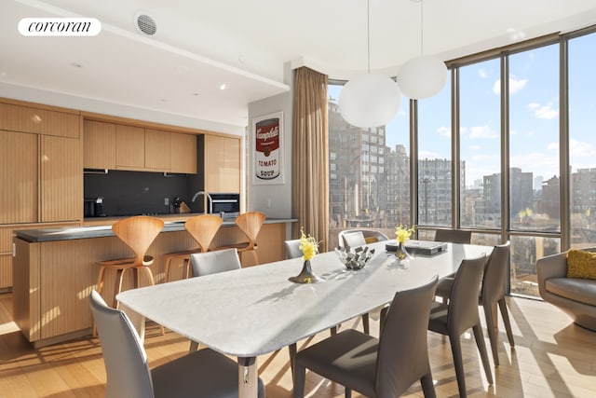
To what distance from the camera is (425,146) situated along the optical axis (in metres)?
4.75

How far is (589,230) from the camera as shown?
12.0 ft

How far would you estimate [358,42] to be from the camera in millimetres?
4145

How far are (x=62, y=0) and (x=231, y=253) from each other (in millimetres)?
2505

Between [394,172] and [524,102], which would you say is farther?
[394,172]

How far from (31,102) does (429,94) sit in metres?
4.80

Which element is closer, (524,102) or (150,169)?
(524,102)

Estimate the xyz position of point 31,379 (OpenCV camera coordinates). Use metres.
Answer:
(-1.72, 1.16, 2.30)

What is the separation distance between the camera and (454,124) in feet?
14.8

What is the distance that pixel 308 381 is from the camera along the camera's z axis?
2.28 meters

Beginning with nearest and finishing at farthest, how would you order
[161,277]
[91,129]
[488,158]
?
[161,277] < [488,158] < [91,129]

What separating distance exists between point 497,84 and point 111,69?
4406 mm

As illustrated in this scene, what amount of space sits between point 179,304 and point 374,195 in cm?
386

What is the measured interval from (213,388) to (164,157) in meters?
5.54

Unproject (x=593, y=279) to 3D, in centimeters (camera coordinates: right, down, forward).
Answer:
(259, 70, 313)

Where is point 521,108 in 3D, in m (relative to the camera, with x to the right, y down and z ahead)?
(2.54, -1.03, 4.08)

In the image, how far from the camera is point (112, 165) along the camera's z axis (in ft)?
18.3

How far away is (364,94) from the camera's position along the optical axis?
2.30 metres

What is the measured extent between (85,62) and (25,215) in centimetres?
219

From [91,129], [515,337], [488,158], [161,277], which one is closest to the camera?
[515,337]

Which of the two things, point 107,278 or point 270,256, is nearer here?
point 107,278

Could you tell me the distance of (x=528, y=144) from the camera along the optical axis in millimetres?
4039

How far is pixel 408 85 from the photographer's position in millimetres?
2453
